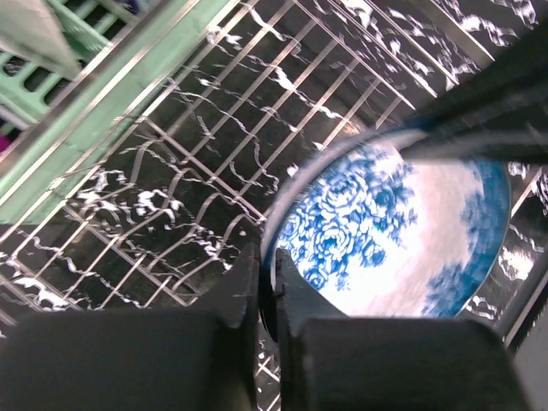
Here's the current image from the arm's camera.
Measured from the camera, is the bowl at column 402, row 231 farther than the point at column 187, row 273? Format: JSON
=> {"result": false}
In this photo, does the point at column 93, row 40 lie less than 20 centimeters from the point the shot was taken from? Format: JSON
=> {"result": false}
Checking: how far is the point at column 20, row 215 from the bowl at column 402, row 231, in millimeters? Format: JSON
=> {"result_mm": 298}
